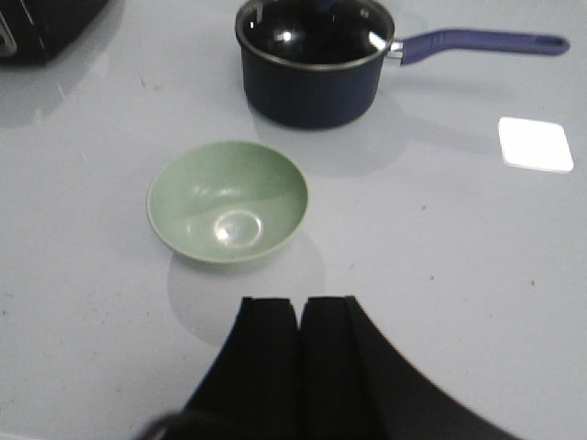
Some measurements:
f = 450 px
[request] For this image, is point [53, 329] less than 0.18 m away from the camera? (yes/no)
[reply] no
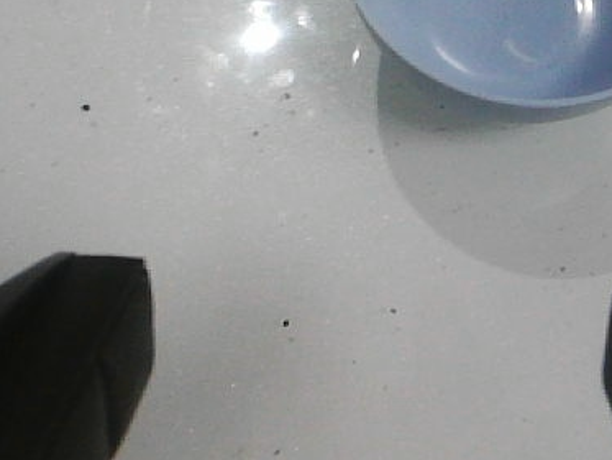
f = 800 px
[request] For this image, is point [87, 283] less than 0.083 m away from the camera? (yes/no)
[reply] no
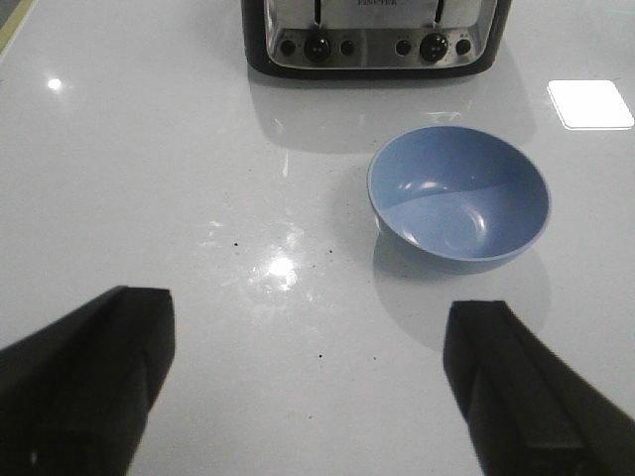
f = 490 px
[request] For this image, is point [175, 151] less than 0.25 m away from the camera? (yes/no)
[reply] no
